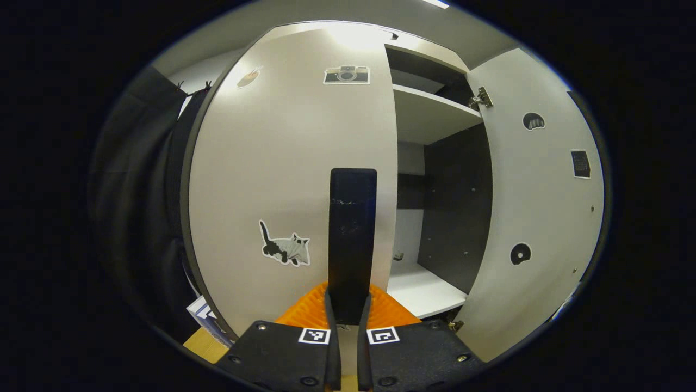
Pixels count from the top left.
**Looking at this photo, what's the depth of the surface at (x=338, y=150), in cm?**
Approx. 14.9 cm

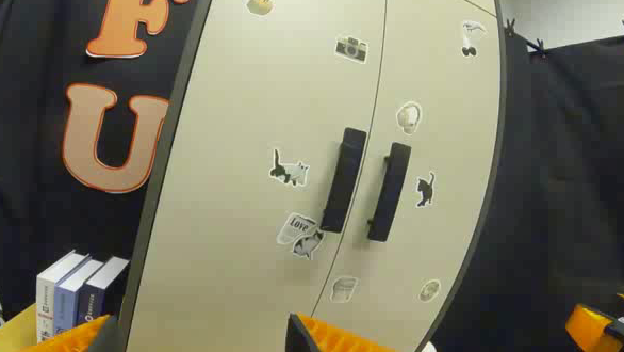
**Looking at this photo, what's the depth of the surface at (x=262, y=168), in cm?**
Approx. 42.3 cm

